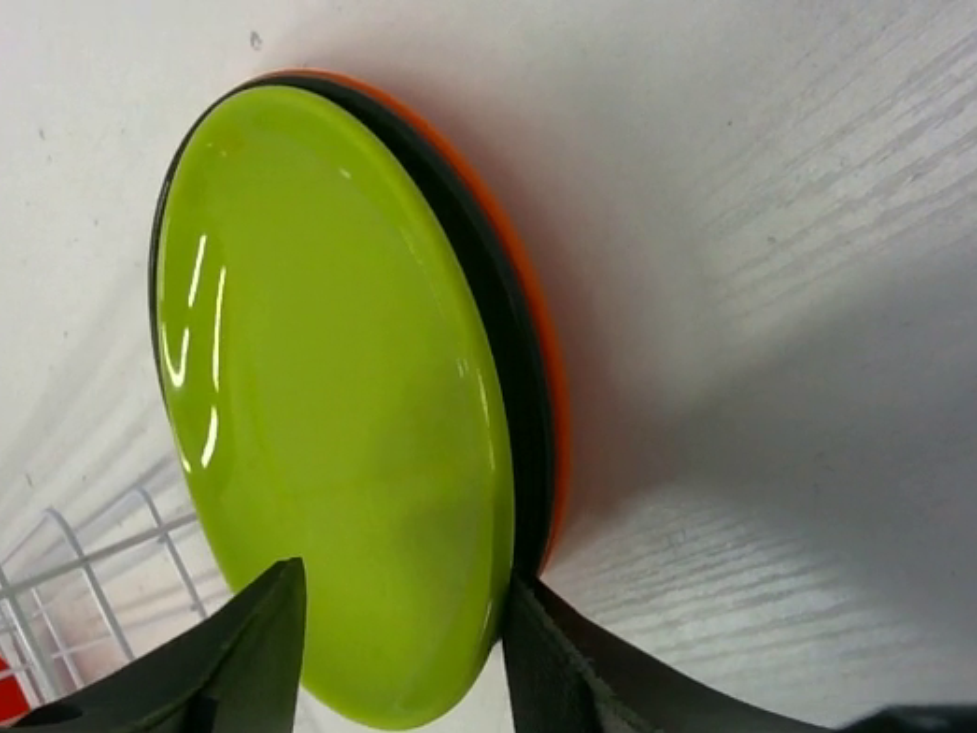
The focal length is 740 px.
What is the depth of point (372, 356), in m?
0.175
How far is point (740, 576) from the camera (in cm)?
14.6
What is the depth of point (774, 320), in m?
0.127
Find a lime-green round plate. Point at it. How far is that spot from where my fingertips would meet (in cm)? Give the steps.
Where the fingertips would meet: at (398, 549), depth ≈ 14.9 cm
Lime-green round plate: at (329, 384), depth ≈ 19.1 cm
Ahead = object depth − fingertip depth = 19.1 − 14.9 = 4.2 cm
Right of the fingertips ≈ -1.8 cm
Down from the fingertips ≈ -3.8 cm
Distance = √(ahead² + right² + down²) = √(4.2² + (-1.8)² + (-3.8)²) = 5.9 cm
